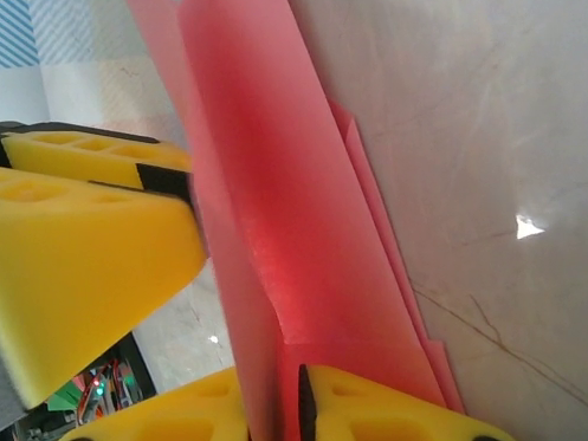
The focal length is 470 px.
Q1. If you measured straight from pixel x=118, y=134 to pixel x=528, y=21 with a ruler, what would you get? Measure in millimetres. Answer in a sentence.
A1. My estimate is 110 mm.

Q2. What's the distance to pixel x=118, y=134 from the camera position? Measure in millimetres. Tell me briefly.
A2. 131 mm.

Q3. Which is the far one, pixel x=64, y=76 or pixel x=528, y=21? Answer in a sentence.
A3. The farther one is pixel x=64, y=76.

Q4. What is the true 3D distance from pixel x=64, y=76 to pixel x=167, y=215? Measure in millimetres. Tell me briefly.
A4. About 336 mm apart.

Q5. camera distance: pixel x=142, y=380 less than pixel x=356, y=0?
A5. no

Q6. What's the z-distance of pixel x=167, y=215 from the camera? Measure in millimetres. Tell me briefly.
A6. 85 mm, roughly.

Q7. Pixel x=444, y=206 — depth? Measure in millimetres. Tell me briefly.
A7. Roughly 70 mm from the viewpoint.

